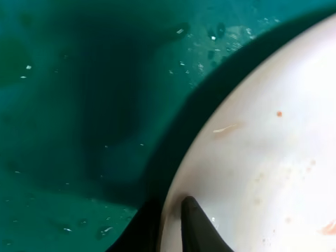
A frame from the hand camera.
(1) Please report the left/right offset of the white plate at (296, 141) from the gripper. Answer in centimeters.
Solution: 5.3 centimeters right
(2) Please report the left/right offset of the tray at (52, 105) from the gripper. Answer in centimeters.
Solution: 4.3 centimeters left
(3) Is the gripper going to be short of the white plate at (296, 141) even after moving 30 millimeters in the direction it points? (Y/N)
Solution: N
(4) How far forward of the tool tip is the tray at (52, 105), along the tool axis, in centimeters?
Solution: approx. 0.8 centimeters
